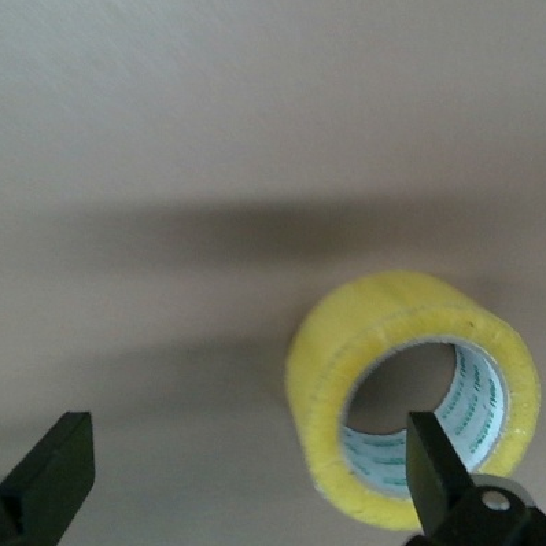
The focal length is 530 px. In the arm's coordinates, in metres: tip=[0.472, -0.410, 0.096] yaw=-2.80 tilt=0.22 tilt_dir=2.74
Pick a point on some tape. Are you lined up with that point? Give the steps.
Tape: at (384, 313)
Going straight down, the gripper lands at: (228, 302)
Gap right in the picture ≈ 0.063 m
Gap up in the picture ≈ 0.007 m (as if seen from straight overhead; perspective puts the point's pixel below the landing spot)
Picture right, in the arm's axes = (cos(yaw), sin(yaw)) = (cos(-2.80), sin(-2.80)) = (-0.942, -0.335)
Picture up, in the arm's axes = (-sin(yaw), cos(yaw)) = (0.335, -0.942)
Move = gap right * picture right + gap up * picture up = 0.063 * (-0.942, -0.335) + 0.007 * (0.335, -0.942) = (-0.057, -0.028) m
New position = tip + move = (0.472, -0.410) + (-0.057, -0.028) = (0.415, -0.438) m
Length of the move = sqrt((-0.057)^2 + (-0.028)^2) = 0.064 m
Lined up (within 0.02 m)? 0.064 >= 0.02, so no
